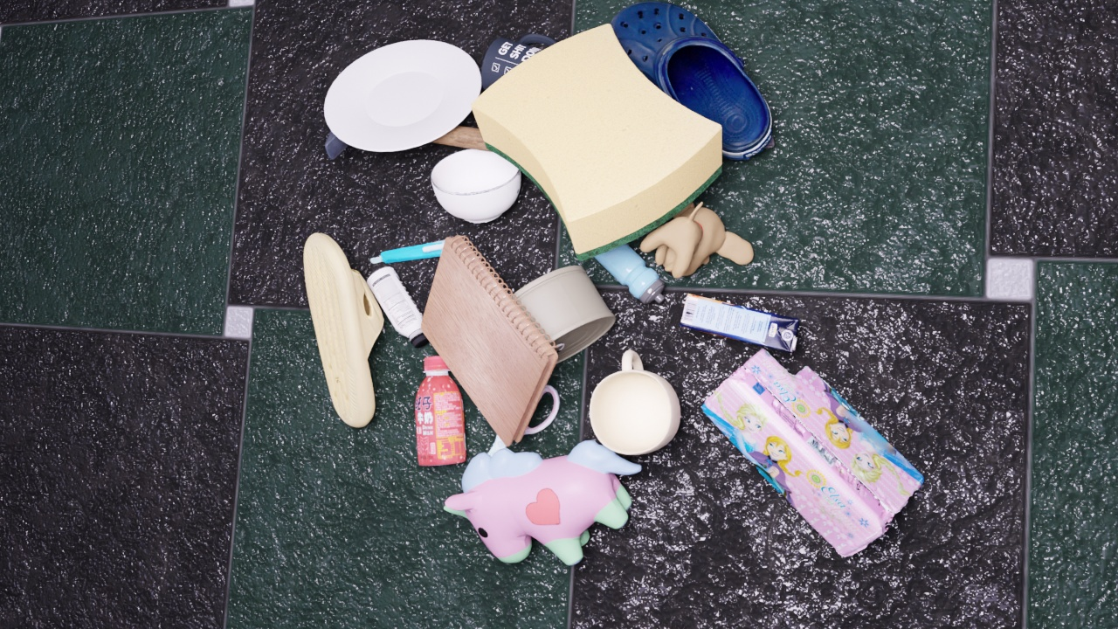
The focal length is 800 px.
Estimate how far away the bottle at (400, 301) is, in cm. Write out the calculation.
Edges: (376, 270), (422, 346)
Real span across the line of sight ~ 11.9 cm
Apparent span = sqrt((422 - 376)**2 + (346 - 270)**2) = 89 px
Distance = focal length * real span / apparent span = 800 * 11.9 / 89 = 107.0 cm
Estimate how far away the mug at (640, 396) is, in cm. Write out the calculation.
Edges: (599, 382), (670, 441)
Real span across the line of sight ~ 10.8 cm
Apparent span = sqrt((670 - 599)**2 + (441 - 382)**2) = 92 px
Distance = focal length * real span / apparent span = 800 * 10.8 / 92 = 93.9 cm
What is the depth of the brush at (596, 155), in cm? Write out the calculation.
Edges: (536, 53), (670, 217)
Real span across the line of sight ~ 24.2 cm
Apparent span = sqrt((670 - 536)**2 + (217 - 53)**2) = 212 px
Distance = focal length * real span / apparent span = 800 * 24.2 / 212 = 91.3 cm
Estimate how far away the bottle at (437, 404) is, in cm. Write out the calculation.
Edges: (436, 356), (441, 465)
Real span across the line of sight ~ 14.1 cm
Apparent span = sqrt((441 - 436)**2 + (465 - 356)**2) = 109 px
Distance = focal length * real span / apparent span = 800 * 14.1 / 109 = 103.5 cm
